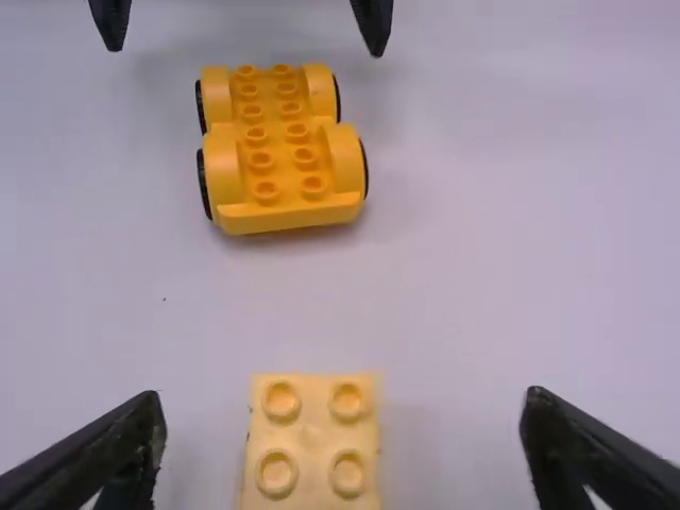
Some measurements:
The direct distance between the spot at 149,337 and the studded block at 313,440 works out to 6.9 cm.
A string stretched from the spot at 97,116 to the spot at 261,41 would measure 11.2 cm.
The scene depth at the studded block at 313,440 is 9.7 cm.
Depth-wise, of the spot at 322,472 and the spot at 97,116, the nearer is the spot at 322,472.
In this photo, of the spot at 434,418 and the spot at 261,41, the more distant one is the spot at 261,41.
Measured in 3D, the distance from the spot at 201,33 to the spot at 403,310 is 22.5 cm.
Looking at the spot at 201,33 and the spot at 149,337, the camera sits closer to the spot at 149,337.
A string stretched from the spot at 434,418 to the spot at 322,472 would measure 4.5 cm.
